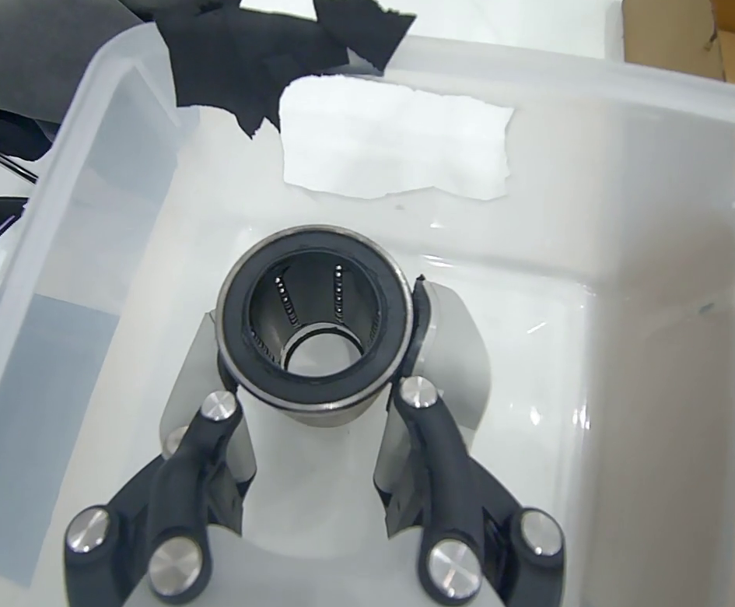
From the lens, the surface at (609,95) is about 8.9cm away.
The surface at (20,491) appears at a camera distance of 8.4cm.
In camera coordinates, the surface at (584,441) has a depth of 15.6cm.
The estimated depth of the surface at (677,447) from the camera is 11.6cm.
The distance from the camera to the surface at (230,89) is 10.5cm.
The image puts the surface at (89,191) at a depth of 9.2cm.
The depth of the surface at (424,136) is 11.2cm.
